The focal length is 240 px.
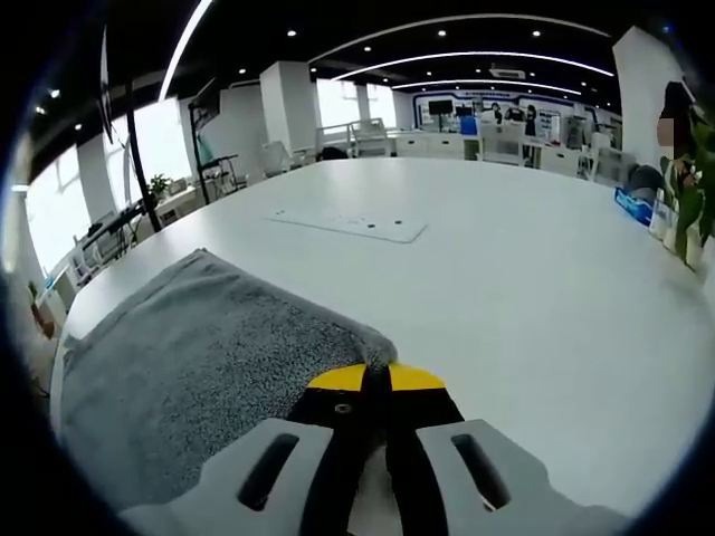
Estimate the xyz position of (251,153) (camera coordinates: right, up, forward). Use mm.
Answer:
(-2481, 2264, 4163)

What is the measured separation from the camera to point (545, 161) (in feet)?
5.464

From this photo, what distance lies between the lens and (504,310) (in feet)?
0.474

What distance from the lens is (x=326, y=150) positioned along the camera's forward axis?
2.459 metres

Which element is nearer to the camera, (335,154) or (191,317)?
(191,317)

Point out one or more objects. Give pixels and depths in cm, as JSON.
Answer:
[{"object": "flat white panel", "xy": [358, 223], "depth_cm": 30.4}, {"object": "tabletop", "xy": [536, 302], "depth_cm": 14.4}, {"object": "towel", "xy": [201, 347], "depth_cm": 13.2}]

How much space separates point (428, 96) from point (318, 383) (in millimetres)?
7351

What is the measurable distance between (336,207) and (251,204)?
0.863 feet

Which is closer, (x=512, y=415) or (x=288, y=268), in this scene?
(x=512, y=415)

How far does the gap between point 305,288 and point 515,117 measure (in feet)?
19.885

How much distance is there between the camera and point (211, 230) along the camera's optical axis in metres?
0.391

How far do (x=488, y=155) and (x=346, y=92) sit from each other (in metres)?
4.838

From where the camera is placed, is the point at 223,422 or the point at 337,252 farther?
the point at 337,252

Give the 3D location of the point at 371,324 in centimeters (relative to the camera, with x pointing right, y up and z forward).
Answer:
(0.1, -4.2, 15.3)

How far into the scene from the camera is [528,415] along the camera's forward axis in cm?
7.9

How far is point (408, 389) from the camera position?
8.5 centimetres

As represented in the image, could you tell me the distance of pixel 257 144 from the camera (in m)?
4.193

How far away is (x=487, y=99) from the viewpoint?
4744mm
